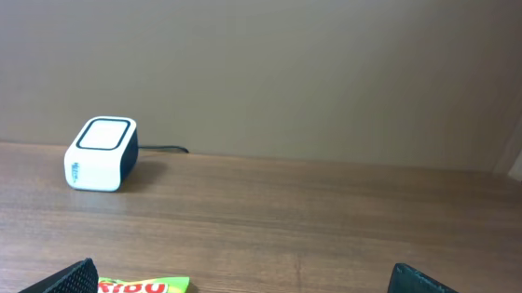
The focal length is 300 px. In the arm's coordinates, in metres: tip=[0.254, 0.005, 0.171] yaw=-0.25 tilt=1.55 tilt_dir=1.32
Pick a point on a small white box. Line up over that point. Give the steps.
Small white box: pixel (102, 153)
Spot straight below the gripper: below the image
Error right in the image ≈ -0.216 m
Error up in the image ≈ 0.360 m
Image right, in the arm's axes = (cos(yaw), sin(yaw)) = (cos(-0.25), sin(-0.25)) = (0.969, -0.247)
Image up, in the arm's axes = (-sin(yaw), cos(yaw)) = (0.247, 0.969)
Move = error right * image right + error up * image up = -0.216 * (0.969, -0.247) + 0.360 * (0.247, 0.969) = (-0.120, 0.402) m
Goal = tip + move = (0.254, 0.005) + (-0.120, 0.402) = (0.134, 0.407) m
Distance to move = sqrt((-0.120)^2 + 0.402^2) = 0.420 m
Already lined up (within 0.02 m)? 0.420 >= 0.02, so no
